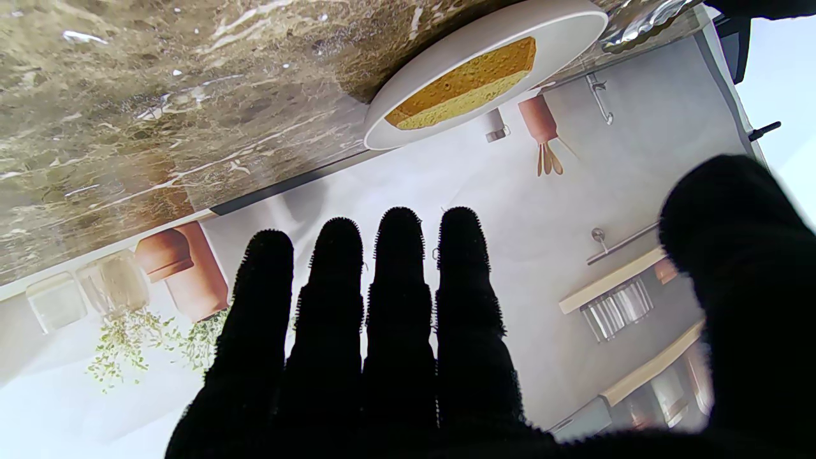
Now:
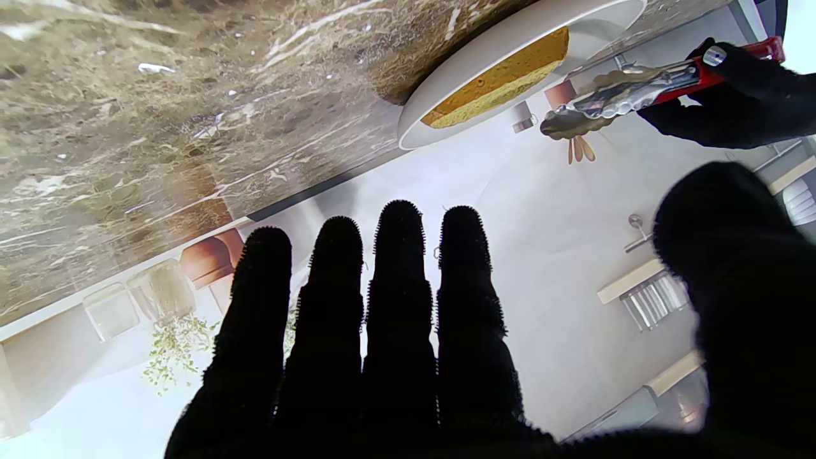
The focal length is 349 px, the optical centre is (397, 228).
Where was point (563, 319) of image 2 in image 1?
[526, 328]
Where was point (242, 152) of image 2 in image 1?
[196, 139]
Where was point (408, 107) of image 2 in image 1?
[373, 105]
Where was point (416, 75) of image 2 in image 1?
[382, 74]
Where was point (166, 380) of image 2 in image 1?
[113, 377]
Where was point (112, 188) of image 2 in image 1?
[47, 167]
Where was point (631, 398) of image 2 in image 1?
[586, 407]
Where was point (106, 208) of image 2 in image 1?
[42, 189]
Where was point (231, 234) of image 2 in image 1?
[191, 227]
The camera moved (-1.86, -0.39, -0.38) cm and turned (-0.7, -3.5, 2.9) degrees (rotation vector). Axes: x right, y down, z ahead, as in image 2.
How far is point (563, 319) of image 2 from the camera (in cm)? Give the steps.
In image 1: (526, 328)
Lens distortion: small
Corrected for the turn = (526, 328) rotated by (0.7, 3.5, -2.9) degrees = (555, 319)
Shift in x = 555 - 563 = -8 px, too small to triangulate
Depth ≈ 69.9 cm
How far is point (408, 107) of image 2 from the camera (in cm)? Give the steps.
In image 1: (373, 105)
Lens distortion: small
Corrected for the turn = (373, 105) rotated by (0.7, 3.5, -2.9) degrees = (388, 101)
Shift in x = 388 - 408 = -20 px
Pixels from centre = 388 - 397 = -9 px
Depth = (focal length × move right - pixels from centre × move ahead) / shift = (349 × (-1.86) - (-9) × (-0.38)) / (-20) = (-649.14 - 3.42) / (-20) = -652.56 / (-20) = 32.6 cm
